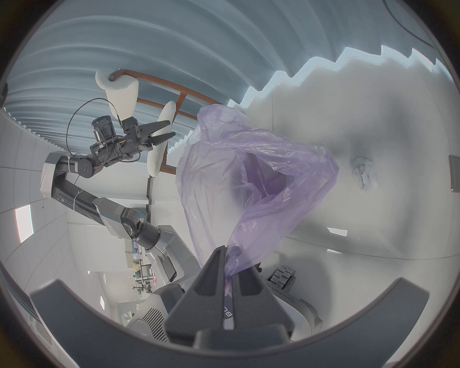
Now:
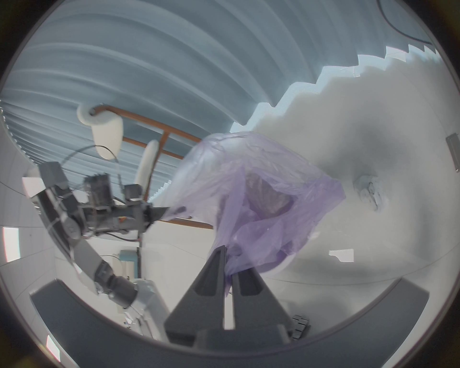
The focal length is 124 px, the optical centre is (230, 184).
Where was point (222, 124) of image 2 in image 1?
[238, 88]
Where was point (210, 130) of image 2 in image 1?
[226, 92]
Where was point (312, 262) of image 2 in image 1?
[303, 222]
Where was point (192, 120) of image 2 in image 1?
[208, 82]
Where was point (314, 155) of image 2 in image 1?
[321, 130]
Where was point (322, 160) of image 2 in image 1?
[327, 136]
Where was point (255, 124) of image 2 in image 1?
[270, 91]
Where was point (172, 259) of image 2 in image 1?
[182, 213]
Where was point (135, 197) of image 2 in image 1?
moved
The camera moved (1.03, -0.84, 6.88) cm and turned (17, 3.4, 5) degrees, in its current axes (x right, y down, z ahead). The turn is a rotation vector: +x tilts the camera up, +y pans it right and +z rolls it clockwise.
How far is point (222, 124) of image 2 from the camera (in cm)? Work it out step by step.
In image 1: (238, 88)
Lens distortion: too large to triangulate
Depth ≈ 70.9 cm
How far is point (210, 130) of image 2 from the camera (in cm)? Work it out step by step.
In image 1: (226, 92)
Lens distortion: too large to triangulate
Depth ≈ 69.0 cm
